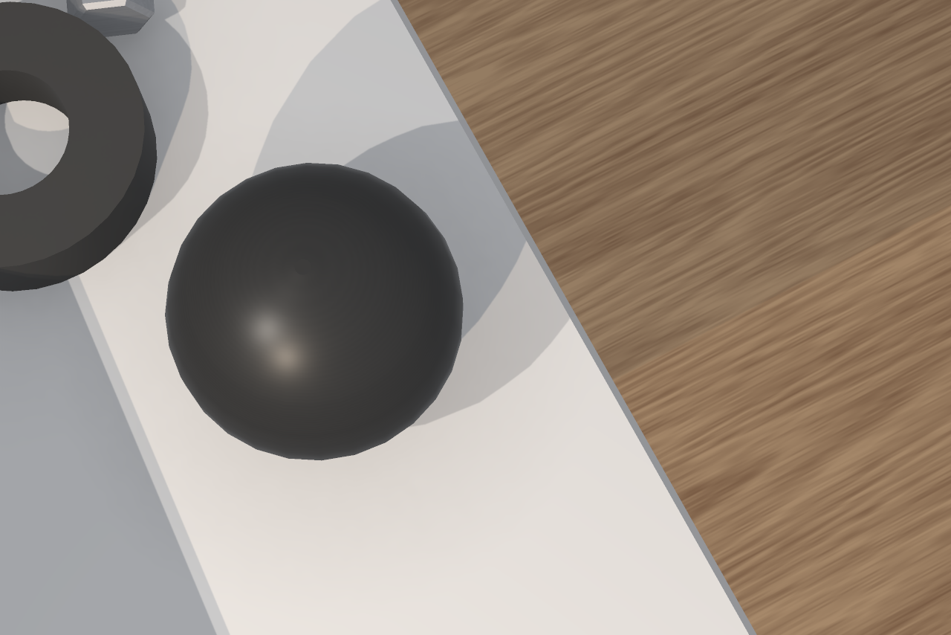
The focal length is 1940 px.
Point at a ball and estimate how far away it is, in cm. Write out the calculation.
Position in the image: (314, 311)
Edge pixels: (166, 303), (461, 319)
Span in pixels = sqrt((461 - 166)^2 + (319 - 303)^2) = 295 px
Real span ≈ 6.5 cm
Distance = focal length * real span / span in pixels = 1940 * 6.5 / 295 = 42.7 cm
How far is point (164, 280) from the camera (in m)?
0.474
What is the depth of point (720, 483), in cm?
139.1
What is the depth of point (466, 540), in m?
0.456
